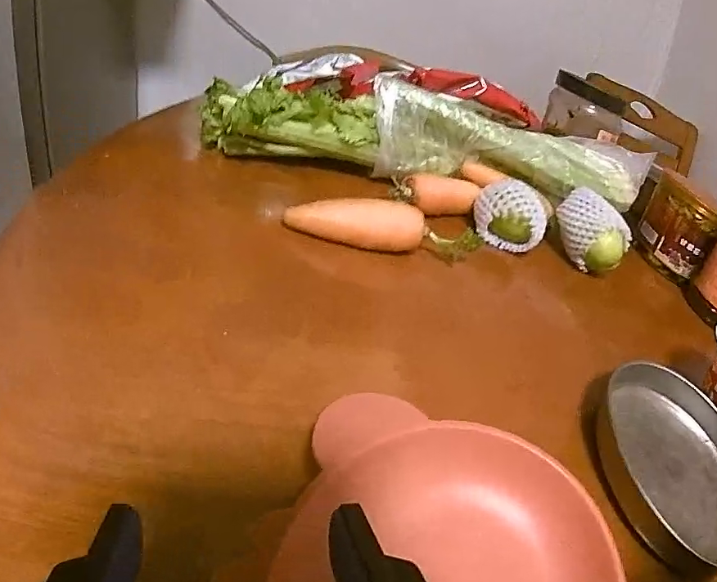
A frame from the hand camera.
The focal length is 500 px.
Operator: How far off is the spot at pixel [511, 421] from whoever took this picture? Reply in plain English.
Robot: I'd estimate 23.7 centimeters.
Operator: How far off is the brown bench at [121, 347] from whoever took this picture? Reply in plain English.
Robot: I'd estimate 21.3 centimeters.
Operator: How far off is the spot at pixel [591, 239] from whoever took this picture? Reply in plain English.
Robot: I'd estimate 37.3 centimeters.
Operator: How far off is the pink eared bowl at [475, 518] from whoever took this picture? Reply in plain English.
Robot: I'd estimate 17.1 centimeters.
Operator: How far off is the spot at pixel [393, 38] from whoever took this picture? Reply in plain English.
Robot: I'd estimate 125.2 centimeters.
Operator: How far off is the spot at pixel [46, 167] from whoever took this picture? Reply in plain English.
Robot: I'd estimate 71.2 centimeters.
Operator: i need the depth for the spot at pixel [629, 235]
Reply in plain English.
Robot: It's roughly 37.9 centimeters from the lens.
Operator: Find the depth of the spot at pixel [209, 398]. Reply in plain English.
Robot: It's 20.2 centimeters away.
